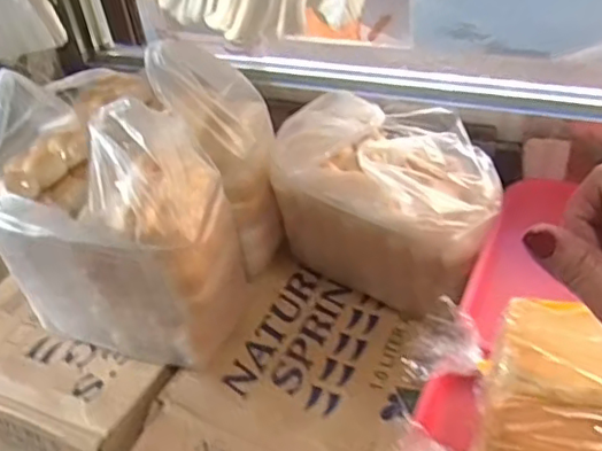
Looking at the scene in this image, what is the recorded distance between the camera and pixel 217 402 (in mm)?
783

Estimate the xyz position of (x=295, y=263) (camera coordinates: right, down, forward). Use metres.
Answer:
(-0.007, 0.051, 0.939)

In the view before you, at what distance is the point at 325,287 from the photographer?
3.026 ft

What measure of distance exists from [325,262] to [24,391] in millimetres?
392

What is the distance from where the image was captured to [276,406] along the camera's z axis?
78.8cm

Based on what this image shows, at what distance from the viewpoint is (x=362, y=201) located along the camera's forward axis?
75.7 cm

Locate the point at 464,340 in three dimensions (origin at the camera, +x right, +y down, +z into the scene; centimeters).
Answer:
(14.8, 10.4, 62.2)

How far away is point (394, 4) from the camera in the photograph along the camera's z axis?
33.00 inches

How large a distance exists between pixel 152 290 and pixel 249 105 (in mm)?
260

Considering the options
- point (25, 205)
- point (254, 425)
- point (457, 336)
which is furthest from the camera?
point (254, 425)

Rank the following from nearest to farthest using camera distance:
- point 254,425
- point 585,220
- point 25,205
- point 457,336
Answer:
point 585,220 < point 457,336 < point 25,205 < point 254,425

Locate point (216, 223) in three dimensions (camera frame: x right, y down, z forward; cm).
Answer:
(-9.2, -0.3, 75.5)

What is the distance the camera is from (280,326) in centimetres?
87.0

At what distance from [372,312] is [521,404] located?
387 millimetres

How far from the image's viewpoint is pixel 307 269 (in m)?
0.94

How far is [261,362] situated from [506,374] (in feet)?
1.17

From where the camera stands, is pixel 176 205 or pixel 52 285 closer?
pixel 176 205

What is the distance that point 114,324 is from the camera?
0.79 metres

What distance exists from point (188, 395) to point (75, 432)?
124mm

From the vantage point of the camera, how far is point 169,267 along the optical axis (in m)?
0.72

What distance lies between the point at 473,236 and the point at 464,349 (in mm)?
171

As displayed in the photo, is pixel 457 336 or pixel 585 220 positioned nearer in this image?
pixel 585 220

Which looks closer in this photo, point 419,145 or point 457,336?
point 457,336
